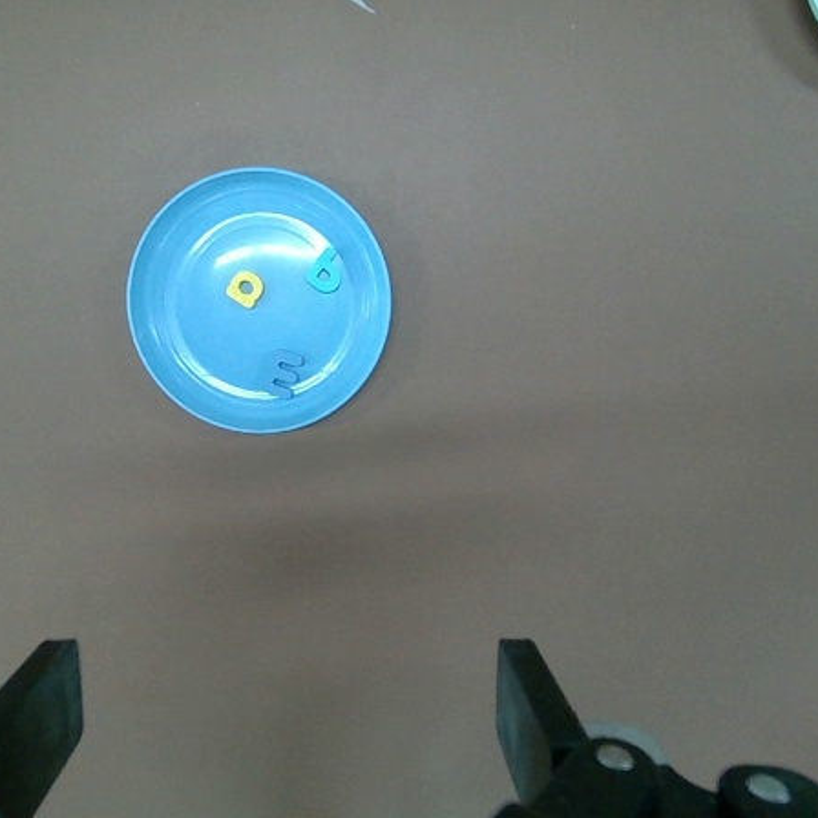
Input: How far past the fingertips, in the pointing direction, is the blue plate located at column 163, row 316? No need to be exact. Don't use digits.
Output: Thirty-nine centimetres.
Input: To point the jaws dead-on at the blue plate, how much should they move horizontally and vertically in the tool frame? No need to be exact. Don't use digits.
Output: Twelve centimetres left and eight centimetres up.
